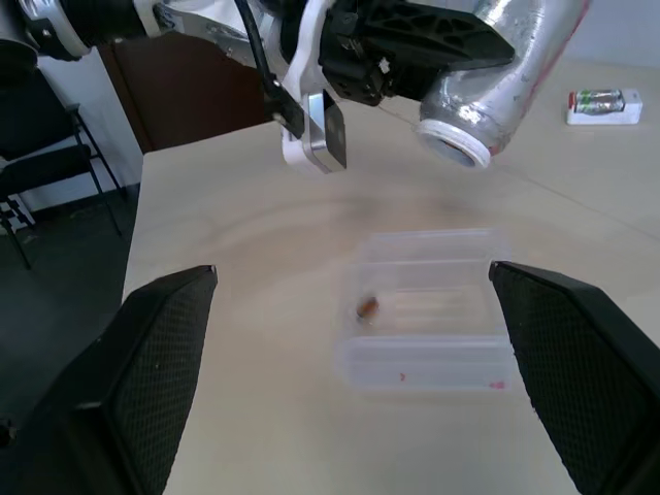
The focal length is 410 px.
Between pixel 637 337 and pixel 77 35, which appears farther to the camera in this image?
pixel 77 35

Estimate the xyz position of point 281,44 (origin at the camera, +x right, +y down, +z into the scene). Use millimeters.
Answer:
(-24, -118, 237)

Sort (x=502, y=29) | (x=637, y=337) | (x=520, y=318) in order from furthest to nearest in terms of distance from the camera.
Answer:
(x=502, y=29)
(x=520, y=318)
(x=637, y=337)

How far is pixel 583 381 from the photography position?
0.07 metres

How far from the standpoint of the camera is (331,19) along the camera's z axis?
214mm

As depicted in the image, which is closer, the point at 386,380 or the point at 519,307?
the point at 519,307

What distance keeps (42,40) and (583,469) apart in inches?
13.78

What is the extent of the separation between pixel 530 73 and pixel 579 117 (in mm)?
383

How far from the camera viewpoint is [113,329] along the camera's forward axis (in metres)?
0.07

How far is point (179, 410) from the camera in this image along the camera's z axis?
0.08 m

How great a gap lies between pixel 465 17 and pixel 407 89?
0.05m

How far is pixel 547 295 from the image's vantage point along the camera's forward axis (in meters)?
0.08

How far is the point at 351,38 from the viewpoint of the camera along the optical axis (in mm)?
211

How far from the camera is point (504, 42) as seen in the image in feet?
0.64

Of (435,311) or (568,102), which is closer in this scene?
(435,311)

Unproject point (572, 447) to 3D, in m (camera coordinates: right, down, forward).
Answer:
(0.043, 0.035, 0.069)

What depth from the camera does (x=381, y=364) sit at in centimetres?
22.9

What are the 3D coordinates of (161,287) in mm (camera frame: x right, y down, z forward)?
(-31, 8, 77)

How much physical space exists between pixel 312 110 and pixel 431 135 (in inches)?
2.59

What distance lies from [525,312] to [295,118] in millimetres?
167

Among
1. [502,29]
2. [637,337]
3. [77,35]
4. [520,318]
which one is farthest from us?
[77,35]

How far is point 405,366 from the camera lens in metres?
0.23

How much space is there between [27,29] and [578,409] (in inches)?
13.72
